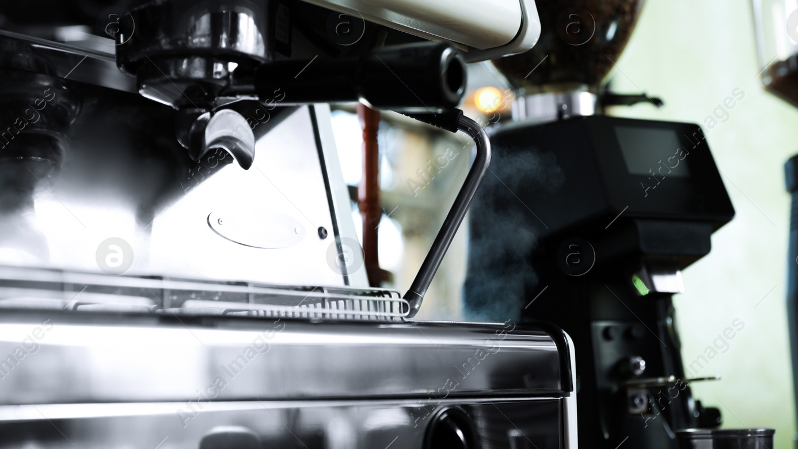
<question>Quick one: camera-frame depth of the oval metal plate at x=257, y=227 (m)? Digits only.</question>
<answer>0.960</answer>
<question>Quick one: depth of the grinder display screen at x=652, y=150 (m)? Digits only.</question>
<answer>1.219</answer>
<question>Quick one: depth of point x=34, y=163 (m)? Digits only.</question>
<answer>0.862</answer>
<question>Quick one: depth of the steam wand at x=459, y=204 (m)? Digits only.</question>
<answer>0.964</answer>
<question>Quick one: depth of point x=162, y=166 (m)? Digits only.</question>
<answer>0.927</answer>
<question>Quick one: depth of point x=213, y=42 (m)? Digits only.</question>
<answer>0.858</answer>
